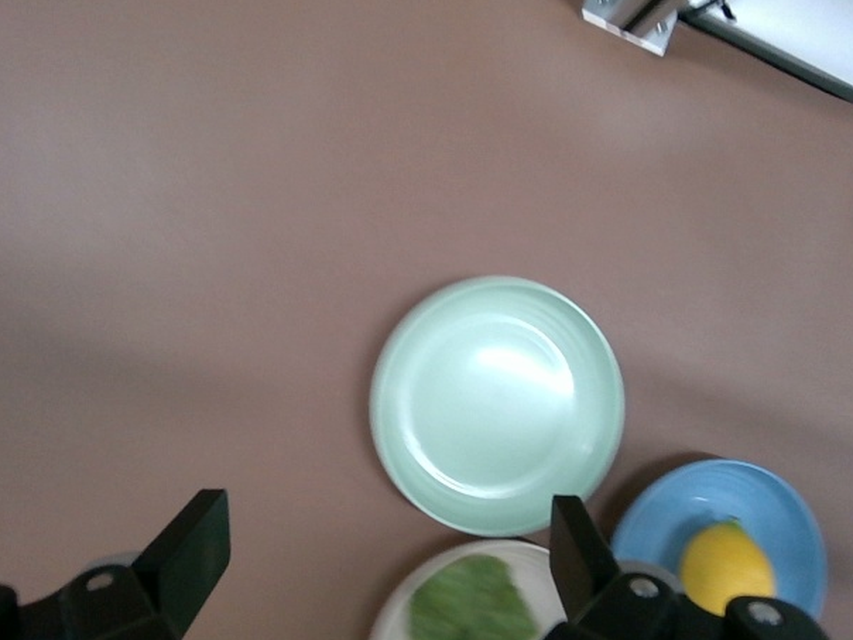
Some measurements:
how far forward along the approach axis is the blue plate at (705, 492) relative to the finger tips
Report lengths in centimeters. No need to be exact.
About 29 cm
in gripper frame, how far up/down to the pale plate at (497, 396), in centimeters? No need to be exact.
3 cm down
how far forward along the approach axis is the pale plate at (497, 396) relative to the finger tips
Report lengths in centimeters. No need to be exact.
About 27 cm
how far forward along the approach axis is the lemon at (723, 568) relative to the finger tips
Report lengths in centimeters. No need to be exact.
About 23 cm
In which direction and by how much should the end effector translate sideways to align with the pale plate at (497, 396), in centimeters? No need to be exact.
7 cm to the right
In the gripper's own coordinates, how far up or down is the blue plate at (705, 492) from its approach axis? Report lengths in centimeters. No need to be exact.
11 cm down
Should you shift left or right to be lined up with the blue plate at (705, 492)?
Right
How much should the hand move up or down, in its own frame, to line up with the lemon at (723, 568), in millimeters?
151 mm down
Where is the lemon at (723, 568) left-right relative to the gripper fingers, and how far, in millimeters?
236 mm to the right
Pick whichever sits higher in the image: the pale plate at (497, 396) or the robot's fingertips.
The pale plate at (497, 396)
